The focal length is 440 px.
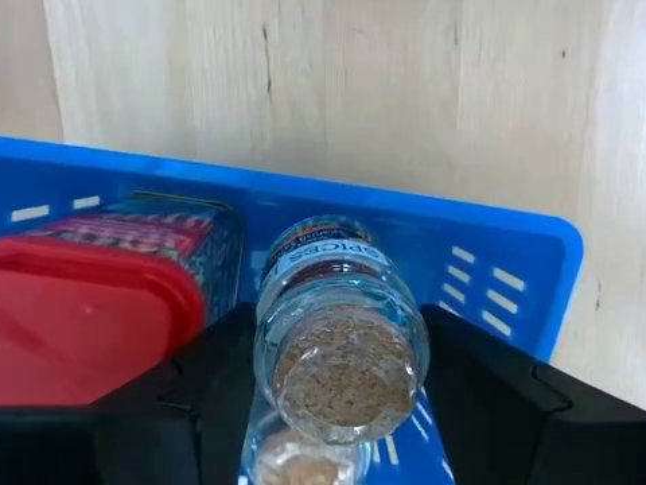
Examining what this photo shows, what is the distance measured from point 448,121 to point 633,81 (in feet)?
0.21

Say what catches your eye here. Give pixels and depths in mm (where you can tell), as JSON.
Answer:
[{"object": "small clear spice jar", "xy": [341, 317]}, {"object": "blue tray", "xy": [508, 270]}, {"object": "red-lidded container", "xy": [77, 317], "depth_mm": 78}]

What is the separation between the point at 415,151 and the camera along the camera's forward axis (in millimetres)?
159

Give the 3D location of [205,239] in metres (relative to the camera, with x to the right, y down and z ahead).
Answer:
(-0.029, -0.001, 0.106)

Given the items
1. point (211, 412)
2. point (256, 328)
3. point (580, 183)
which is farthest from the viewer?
point (580, 183)

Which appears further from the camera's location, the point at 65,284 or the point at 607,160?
the point at 607,160

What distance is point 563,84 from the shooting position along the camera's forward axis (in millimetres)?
157

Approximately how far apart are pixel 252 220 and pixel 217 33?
0.06m

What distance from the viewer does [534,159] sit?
16.2 cm

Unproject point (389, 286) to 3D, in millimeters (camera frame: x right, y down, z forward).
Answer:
(14, 9, 94)

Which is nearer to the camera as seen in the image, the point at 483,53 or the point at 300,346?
the point at 300,346

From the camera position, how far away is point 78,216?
0.10 metres

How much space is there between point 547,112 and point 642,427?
0.14m

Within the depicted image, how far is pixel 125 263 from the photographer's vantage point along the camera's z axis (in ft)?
0.27

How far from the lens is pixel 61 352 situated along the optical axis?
3.11 inches

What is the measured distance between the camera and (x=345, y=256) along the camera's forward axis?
4.02 inches

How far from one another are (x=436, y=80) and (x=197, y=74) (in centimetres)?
8.3

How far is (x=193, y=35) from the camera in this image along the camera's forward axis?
145mm
